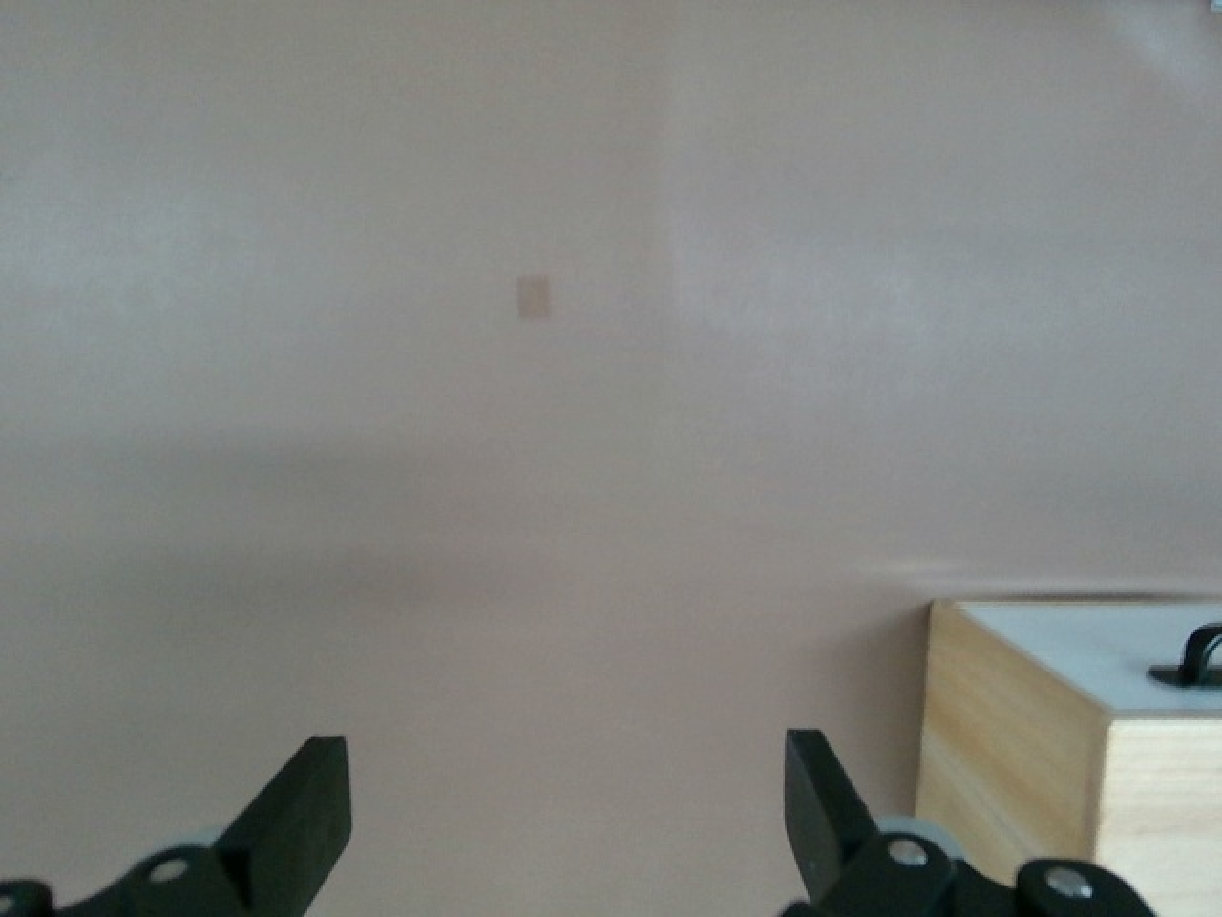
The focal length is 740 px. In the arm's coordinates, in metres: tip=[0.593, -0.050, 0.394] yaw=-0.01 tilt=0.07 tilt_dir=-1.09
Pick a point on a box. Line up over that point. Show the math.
Box: pixel (1058, 753)
Going straight down, the gripper lands at: (584, 469)
Gap right in the picture ≈ 0.270 m
Gap up in the picture ≈ -0.147 m
Picture right, in the arm's axes = (cos(yaw), sin(yaw)) = (cos(-0.01), sin(-0.01)) = (1.000, -0.010)
Picture up, in the arm's axes = (-sin(yaw), cos(yaw)) = (0.010, 1.000)
Move = gap right × picture right + gap up × picture up = 0.270 × (1.000, -0.010) + (-0.147) × (0.010, 1.000) = (0.269, -0.150) m
New position = tip + move = (0.593, -0.050) + (0.269, -0.150) = (0.862, -0.200) m
Distance to move = √(0.269² + (-0.150)²) = 0.308 m
Already lined up (within 0.02 m)? 0.308 ≥ 0.02, so no
